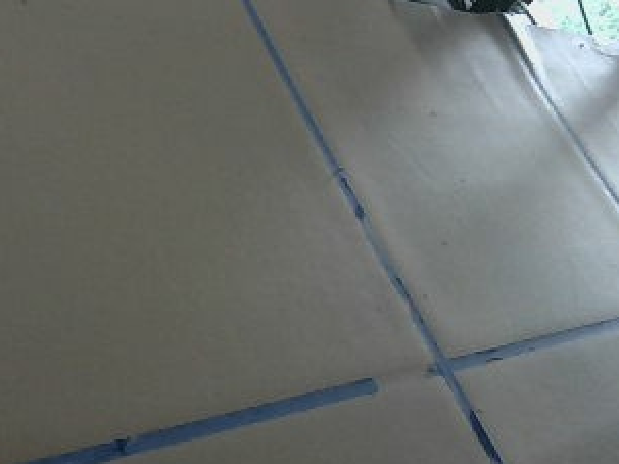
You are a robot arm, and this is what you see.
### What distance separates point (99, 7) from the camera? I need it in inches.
27.6 inches.

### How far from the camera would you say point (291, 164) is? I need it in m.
About 0.721 meters from the camera.

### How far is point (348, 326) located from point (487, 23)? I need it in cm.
Approximately 57.2 centimeters.

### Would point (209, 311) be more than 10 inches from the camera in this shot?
yep

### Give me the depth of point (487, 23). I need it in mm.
About 1096 millimeters from the camera.

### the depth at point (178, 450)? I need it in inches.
20.3 inches or so.

